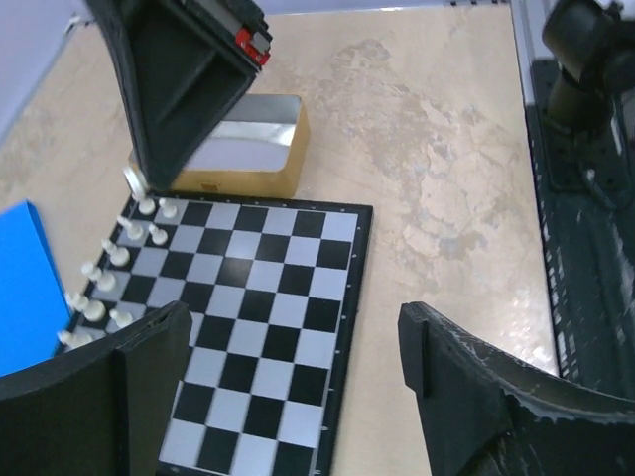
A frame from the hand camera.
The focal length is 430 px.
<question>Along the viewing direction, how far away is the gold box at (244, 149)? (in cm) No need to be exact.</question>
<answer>The camera is 53 cm from the gold box at (244, 149).</answer>
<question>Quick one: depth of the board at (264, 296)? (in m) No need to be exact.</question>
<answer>Its depth is about 0.41 m.</answer>
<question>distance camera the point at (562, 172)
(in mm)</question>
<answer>Depth: 434 mm.</answer>
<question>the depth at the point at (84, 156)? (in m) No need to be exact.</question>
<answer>It's about 0.57 m away.</answer>
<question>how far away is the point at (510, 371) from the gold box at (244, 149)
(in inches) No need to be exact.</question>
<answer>It comes to 19 in.</answer>
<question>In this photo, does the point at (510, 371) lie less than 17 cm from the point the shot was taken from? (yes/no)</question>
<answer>yes</answer>
